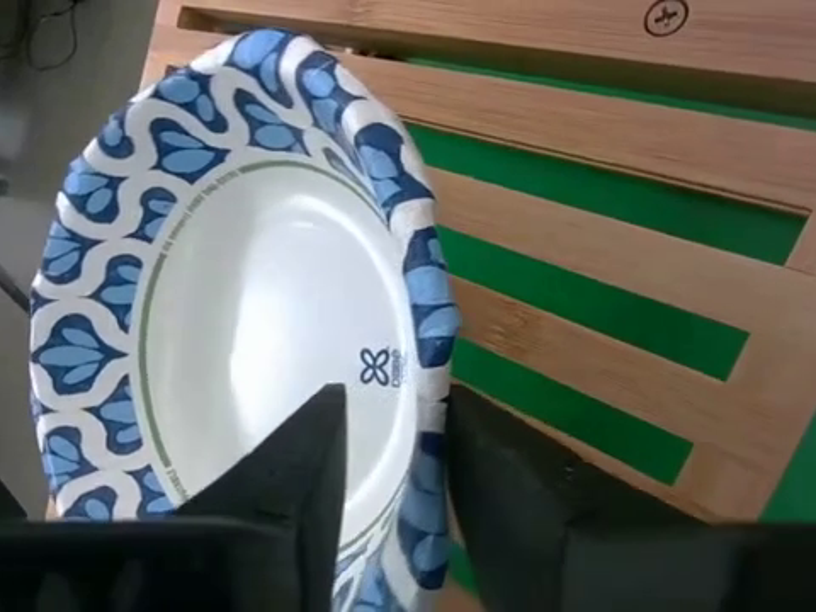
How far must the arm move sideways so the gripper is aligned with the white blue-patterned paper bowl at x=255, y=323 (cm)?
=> left: 4.0 cm
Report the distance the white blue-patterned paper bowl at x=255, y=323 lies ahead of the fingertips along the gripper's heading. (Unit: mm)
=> 77 mm
